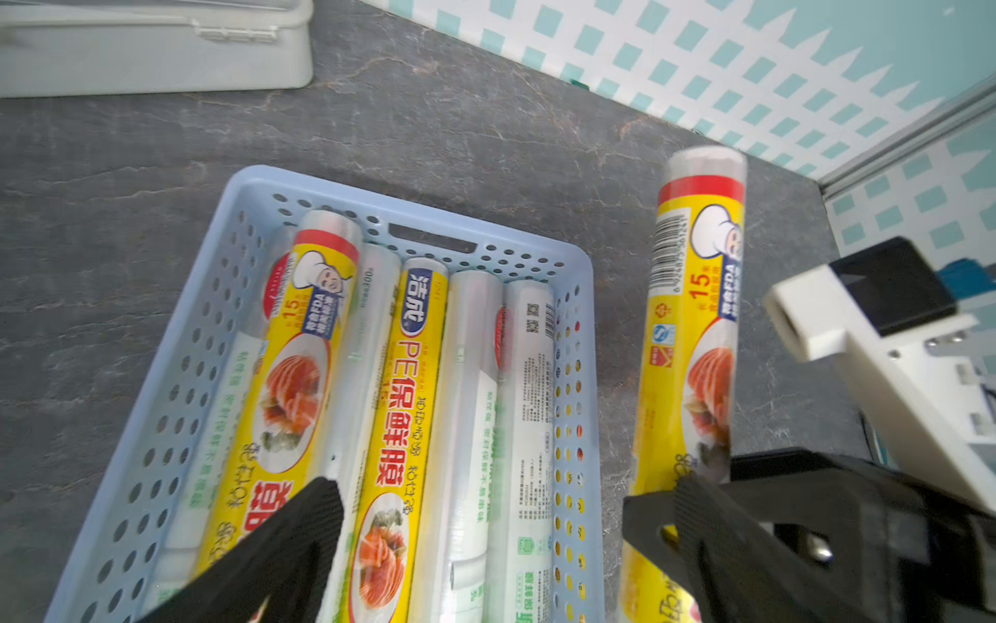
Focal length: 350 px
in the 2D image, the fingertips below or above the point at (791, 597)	above
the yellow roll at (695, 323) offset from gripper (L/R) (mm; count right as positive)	87
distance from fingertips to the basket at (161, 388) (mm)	187
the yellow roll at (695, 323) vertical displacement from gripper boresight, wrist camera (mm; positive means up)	9
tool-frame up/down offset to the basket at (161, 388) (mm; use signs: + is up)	-26
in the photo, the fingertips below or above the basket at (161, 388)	below
